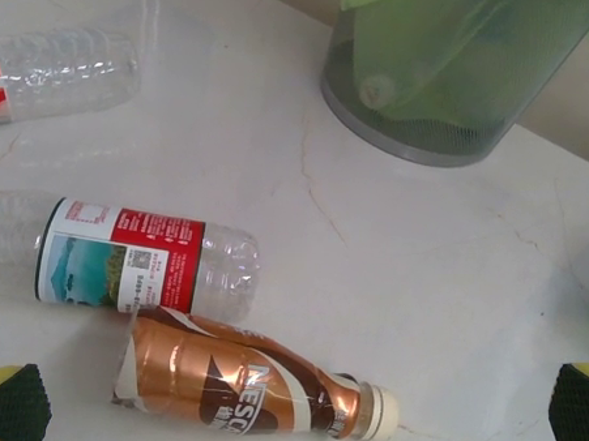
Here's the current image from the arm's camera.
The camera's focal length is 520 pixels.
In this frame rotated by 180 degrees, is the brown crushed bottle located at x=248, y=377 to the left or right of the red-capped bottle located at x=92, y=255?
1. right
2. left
2
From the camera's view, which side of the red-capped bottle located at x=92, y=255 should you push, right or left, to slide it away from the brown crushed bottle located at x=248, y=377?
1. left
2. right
2
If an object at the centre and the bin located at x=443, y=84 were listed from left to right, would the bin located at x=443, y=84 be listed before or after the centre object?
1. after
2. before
1
